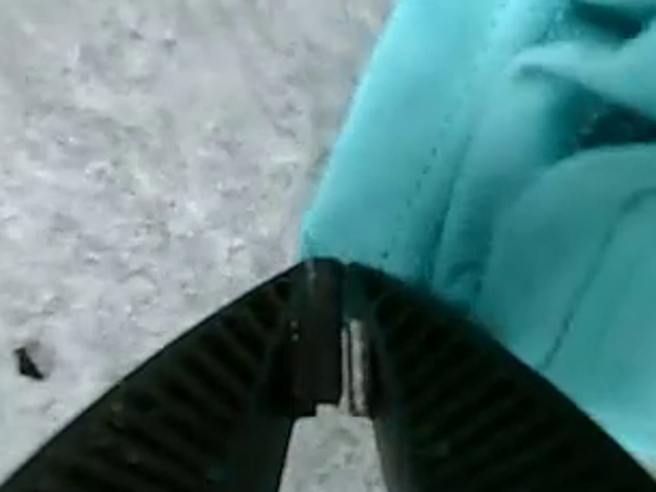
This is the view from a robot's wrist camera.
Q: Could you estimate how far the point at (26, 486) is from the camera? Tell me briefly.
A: The camera is 9.3 cm from the point at (26, 486).
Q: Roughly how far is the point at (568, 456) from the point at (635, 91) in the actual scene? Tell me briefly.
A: Best guess: 4.6 cm.
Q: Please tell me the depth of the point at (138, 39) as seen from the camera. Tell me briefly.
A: 13.8 cm from the camera.
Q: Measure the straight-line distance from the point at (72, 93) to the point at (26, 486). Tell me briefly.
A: It comes to 6.7 cm.
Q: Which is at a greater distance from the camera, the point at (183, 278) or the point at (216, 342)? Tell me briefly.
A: The point at (183, 278), I'd say.
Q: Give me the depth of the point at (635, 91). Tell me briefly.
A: Around 11.6 cm.
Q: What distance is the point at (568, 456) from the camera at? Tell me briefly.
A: 9.5 cm.
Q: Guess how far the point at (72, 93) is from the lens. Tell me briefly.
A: 14.3 cm, roughly.
